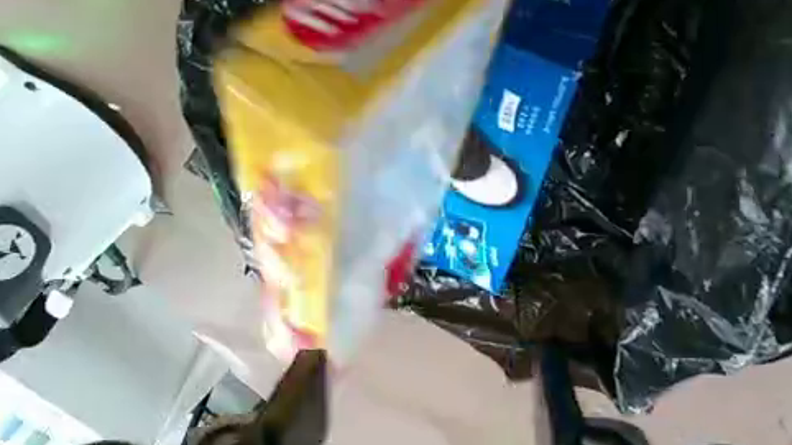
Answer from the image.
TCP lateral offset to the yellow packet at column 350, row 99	left 0.016 m
